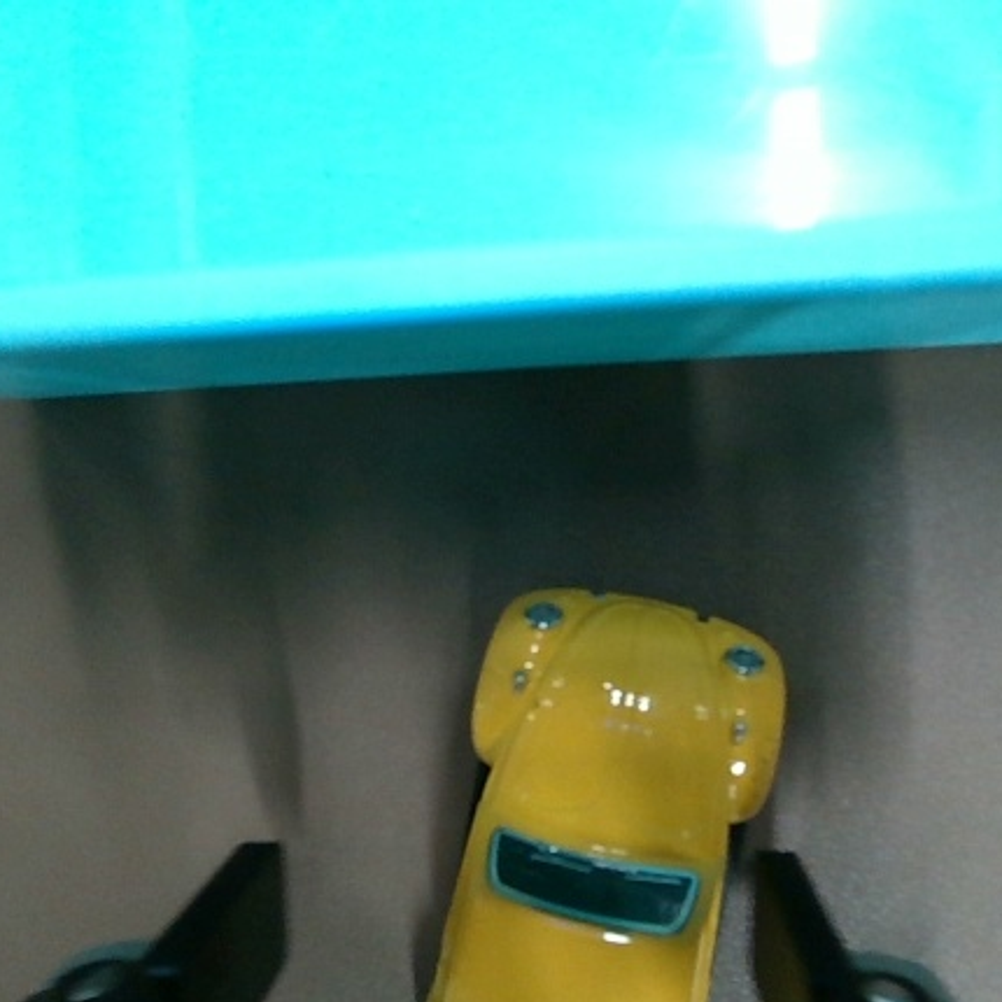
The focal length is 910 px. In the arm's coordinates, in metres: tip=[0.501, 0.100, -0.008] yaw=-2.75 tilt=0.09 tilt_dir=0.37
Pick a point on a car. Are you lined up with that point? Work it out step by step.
Car: pixel (604, 851)
Going straight down, the gripper lands at: (519, 910)
Gap right in the picture ~ 0.018 m
Gap up in the picture ~ 0.025 m
Picture right, in the arm's axes = (cos(yaw), sin(yaw)) = (cos(-2.75), sin(-2.75)) = (-0.924, -0.382)
Picture up, in the arm's axes = (-sin(yaw), cos(yaw)) = (0.382, -0.924)
Move = gap right * picture right + gap up * picture up = 0.018 * (-0.924, -0.382) + 0.025 * (0.382, -0.924) = (-0.007, -0.030) m
New position = tip + move = (0.501, 0.100) + (-0.007, -0.030) = (0.494, 0.070) m
Length of the move = sqrt((-0.007)**2 + (-0.030)**2) = 0.031 m
Lined up (within 0.02 m)? 0.031 >= 0.02, so no
